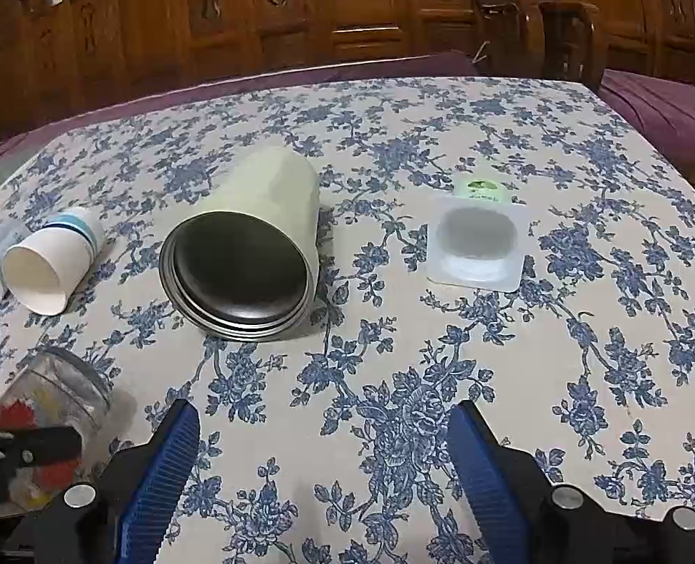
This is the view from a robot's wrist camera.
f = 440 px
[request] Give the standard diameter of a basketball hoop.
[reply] A standard basketball hoop is about 46 centimetres (18 inches) across.
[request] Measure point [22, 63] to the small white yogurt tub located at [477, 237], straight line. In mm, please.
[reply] Estimated: 1899 mm.
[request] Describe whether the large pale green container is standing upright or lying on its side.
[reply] It is lying on its side.
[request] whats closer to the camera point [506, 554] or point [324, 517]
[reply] Point [506, 554] is closer to the camera.
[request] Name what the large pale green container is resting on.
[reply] A blue and white floral cloth
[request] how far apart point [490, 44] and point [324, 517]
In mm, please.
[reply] They're about 1095 mm apart.
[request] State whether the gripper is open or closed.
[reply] The gripper is open.
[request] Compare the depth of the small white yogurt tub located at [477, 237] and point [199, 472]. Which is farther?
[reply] The small white yogurt tub located at [477, 237] is further away.
